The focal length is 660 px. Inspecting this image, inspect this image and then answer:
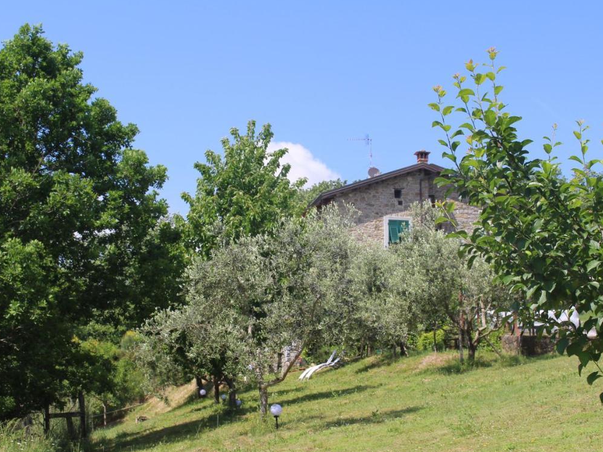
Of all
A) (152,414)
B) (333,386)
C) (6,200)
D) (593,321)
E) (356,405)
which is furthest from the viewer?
(152,414)

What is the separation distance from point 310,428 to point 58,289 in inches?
296

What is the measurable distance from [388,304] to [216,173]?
9618 millimetres

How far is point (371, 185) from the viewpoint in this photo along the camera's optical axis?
39.6 meters

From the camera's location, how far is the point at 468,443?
12611 millimetres

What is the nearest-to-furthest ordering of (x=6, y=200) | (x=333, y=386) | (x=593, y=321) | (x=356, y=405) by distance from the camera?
(x=593, y=321)
(x=6, y=200)
(x=356, y=405)
(x=333, y=386)

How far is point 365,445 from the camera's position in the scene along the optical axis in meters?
13.9

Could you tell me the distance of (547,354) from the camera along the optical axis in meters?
25.6

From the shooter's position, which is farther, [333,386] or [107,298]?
[333,386]

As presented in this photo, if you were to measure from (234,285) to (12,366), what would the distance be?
6573 millimetres

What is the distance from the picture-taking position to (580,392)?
622 inches

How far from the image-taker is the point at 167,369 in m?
28.5

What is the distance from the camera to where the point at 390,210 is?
130 feet

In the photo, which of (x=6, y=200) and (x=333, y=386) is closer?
(x=6, y=200)

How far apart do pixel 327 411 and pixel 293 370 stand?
1770 centimetres

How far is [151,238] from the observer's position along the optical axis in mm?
21077

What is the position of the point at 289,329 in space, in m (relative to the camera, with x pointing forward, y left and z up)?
(18.48, 0.33, -2.91)

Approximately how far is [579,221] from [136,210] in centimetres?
1740

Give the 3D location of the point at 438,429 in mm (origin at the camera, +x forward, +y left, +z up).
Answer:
(14661, -3046, -4520)

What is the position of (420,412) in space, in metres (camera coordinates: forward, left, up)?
(17.44, -3.14, -4.93)

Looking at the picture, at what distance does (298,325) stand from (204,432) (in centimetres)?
464

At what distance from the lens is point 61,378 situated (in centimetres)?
2015
